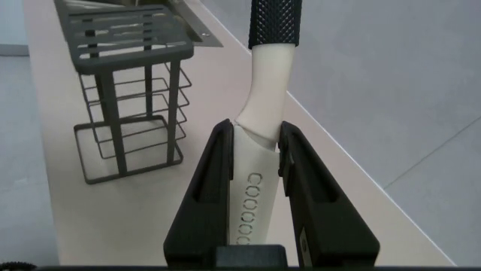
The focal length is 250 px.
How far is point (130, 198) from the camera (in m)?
0.36
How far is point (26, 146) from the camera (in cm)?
119.5
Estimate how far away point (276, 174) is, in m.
0.12
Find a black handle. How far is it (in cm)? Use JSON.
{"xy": [274, 13], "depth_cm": 9.6}
